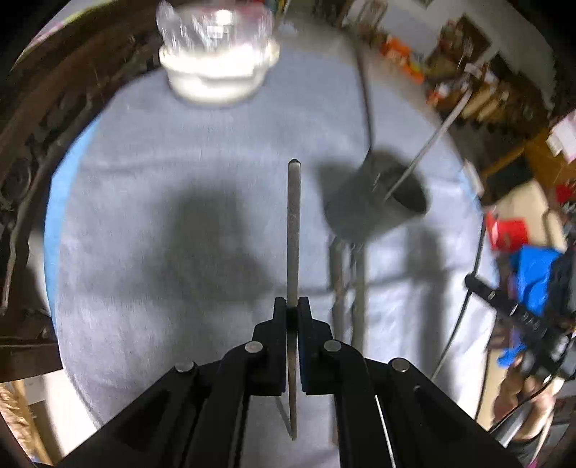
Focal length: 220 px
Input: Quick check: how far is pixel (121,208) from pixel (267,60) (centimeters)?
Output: 27.6 centimeters
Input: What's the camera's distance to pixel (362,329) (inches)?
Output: 9.4 inches
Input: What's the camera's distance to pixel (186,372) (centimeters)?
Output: 6.0 centimeters
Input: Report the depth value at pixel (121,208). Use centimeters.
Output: 19.8 centimeters
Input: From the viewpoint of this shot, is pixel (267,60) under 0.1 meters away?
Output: no
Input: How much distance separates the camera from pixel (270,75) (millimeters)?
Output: 341 millimeters
